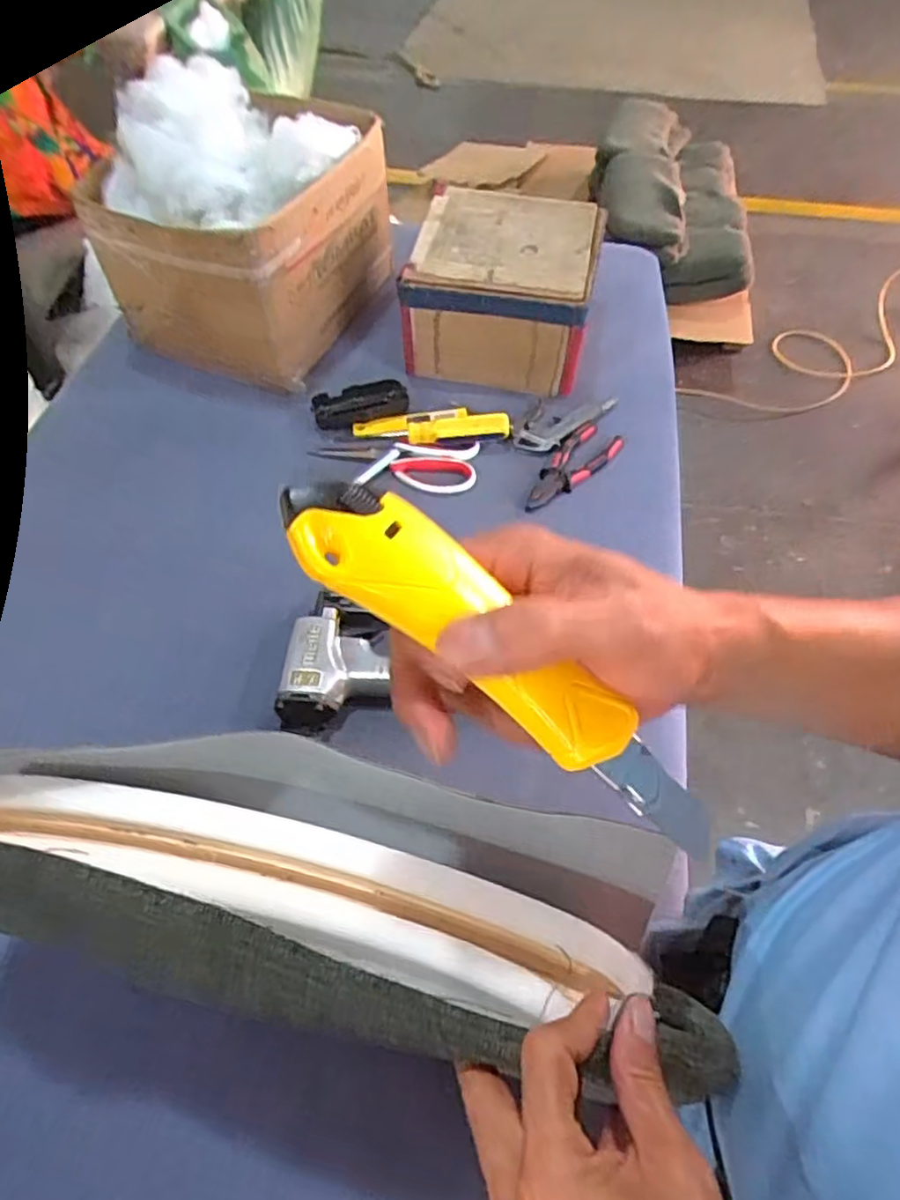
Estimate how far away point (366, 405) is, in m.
0.79
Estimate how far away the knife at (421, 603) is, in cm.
22.4
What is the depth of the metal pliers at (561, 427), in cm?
79.7
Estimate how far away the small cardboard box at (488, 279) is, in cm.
83.4
